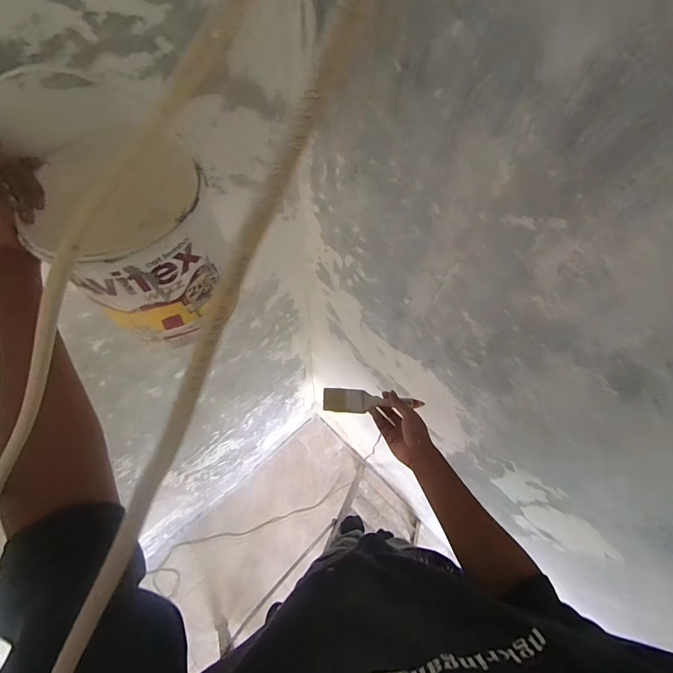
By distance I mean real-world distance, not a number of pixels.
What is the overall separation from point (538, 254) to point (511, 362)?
22.5cm

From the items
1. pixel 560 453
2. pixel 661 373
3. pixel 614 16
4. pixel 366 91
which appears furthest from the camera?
pixel 560 453

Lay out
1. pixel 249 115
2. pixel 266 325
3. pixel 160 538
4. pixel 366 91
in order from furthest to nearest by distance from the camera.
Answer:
pixel 160 538, pixel 266 325, pixel 249 115, pixel 366 91

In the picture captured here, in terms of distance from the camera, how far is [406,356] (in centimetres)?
89.1

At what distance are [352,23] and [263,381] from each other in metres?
1.129

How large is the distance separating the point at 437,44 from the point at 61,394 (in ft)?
1.540

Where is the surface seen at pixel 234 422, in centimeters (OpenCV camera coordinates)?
(-39.6, 33.5, 147.1)

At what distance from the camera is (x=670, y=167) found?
0.987ft

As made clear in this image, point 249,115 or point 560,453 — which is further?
point 560,453

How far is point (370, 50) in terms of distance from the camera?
0.429 metres

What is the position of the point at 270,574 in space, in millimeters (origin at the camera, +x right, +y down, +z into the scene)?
(-368, 1329, 2112)

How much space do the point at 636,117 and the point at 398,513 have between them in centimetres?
212.8

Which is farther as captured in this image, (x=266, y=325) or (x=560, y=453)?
(x=266, y=325)

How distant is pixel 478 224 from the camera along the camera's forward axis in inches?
18.92

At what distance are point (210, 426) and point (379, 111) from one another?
1168 millimetres

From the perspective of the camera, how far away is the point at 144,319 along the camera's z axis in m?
0.439

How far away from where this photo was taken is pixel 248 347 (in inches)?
43.50

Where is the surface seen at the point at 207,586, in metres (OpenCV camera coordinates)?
(-0.724, 1.409, 2.130)

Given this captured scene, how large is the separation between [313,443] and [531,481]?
1683 millimetres

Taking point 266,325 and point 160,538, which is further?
point 160,538

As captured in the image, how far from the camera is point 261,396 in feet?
4.856

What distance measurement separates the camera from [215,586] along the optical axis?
2.150 m

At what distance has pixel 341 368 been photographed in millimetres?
1349
